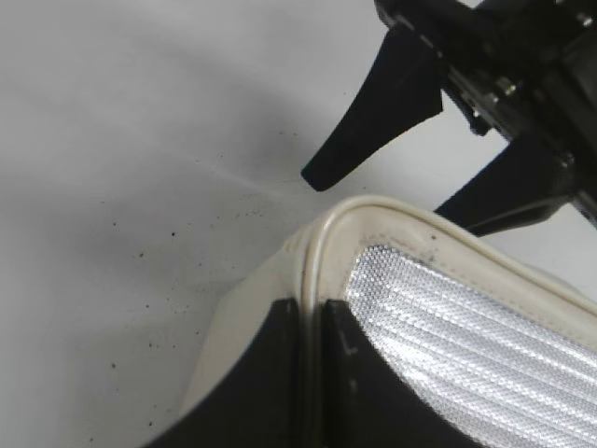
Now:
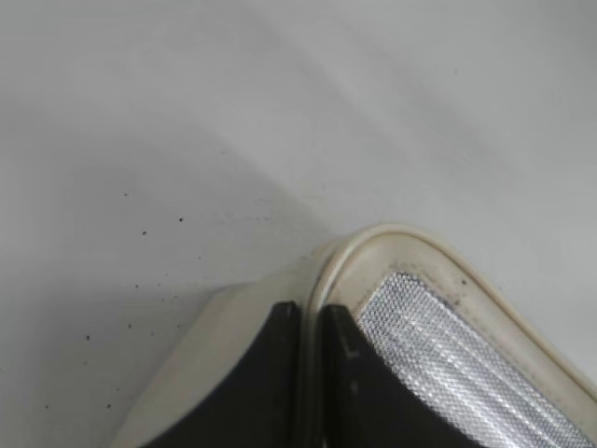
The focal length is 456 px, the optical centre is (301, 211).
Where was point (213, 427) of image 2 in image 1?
on the gripper
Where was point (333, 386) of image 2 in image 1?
on the gripper
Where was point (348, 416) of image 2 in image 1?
on the gripper
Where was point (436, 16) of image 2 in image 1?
out of view
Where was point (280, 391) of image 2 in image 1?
on the gripper
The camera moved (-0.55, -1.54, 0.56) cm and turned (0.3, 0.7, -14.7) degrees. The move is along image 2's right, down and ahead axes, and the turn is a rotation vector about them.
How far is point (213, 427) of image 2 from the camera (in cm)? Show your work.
In image 1: it moves with the camera, so can't triangulate
Estimated depth ≈ 6.6 cm
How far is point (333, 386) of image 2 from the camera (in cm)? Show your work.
In image 1: it moves with the camera, so can't triangulate
Estimated depth ≈ 8.2 cm
